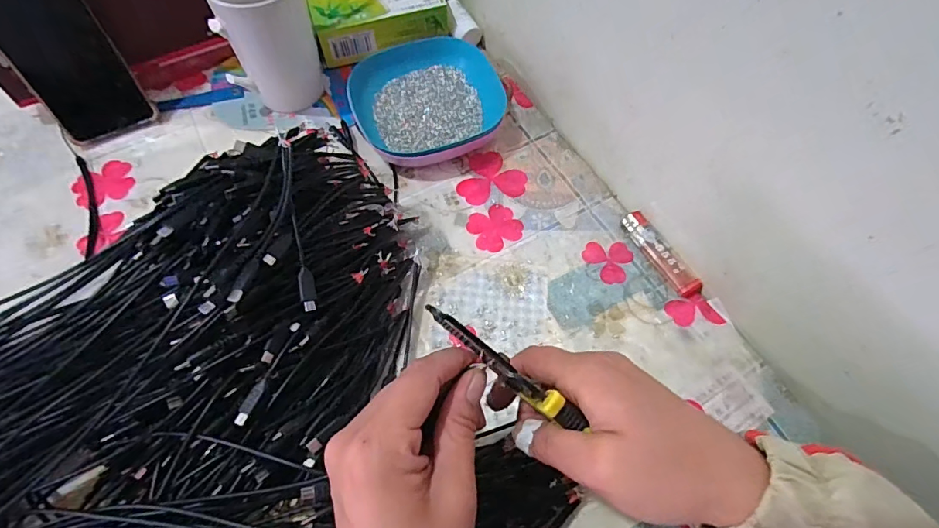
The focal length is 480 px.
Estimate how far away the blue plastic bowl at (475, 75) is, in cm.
47.9
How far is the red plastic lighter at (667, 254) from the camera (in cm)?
41.2
